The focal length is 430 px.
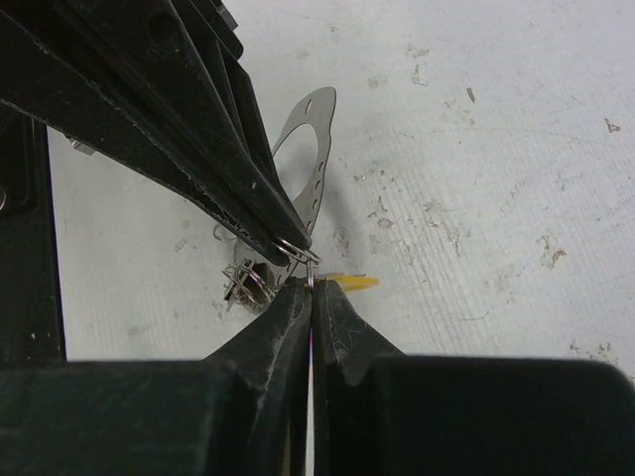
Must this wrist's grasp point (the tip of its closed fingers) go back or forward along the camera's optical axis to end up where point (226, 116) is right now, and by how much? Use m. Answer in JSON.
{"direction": "back", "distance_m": 0.026}

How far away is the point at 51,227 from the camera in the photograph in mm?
359

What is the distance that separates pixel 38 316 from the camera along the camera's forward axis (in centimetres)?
33.8

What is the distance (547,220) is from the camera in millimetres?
273

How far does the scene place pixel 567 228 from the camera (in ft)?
0.883

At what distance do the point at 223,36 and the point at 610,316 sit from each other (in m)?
0.258

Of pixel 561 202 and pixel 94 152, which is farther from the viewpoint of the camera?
pixel 94 152

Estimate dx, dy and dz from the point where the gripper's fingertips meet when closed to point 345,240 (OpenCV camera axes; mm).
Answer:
(22, -16, 150)

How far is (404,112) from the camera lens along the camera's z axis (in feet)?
1.030

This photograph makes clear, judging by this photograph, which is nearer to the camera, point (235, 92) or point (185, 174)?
point (185, 174)

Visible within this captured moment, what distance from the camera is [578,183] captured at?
0.901 ft

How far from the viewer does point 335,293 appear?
0.124 m

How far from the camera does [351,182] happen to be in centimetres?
30.9

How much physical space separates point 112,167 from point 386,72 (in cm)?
23.6

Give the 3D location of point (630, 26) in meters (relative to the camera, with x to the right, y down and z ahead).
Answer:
(0.217, -0.147, 0.293)

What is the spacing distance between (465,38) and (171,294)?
11.41 inches

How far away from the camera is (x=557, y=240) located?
0.269 meters

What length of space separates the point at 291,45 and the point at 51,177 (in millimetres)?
236

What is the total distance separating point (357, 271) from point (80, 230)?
0.230 m

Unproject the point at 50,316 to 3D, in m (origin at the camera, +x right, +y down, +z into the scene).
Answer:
(-0.210, 0.062, 0.336)

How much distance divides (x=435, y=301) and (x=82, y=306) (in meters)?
0.263

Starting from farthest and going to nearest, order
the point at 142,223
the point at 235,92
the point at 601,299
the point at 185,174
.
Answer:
the point at 142,223 → the point at 601,299 → the point at 235,92 → the point at 185,174

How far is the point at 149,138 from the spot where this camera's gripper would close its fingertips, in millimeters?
70

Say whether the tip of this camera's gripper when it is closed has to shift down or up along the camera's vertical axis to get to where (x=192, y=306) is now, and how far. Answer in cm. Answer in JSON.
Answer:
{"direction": "down", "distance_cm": 3.2}

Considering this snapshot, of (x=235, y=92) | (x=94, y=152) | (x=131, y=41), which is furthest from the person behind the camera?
(x=94, y=152)

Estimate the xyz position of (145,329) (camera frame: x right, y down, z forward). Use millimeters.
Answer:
(-126, 67, 316)

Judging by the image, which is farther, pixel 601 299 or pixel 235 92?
pixel 601 299
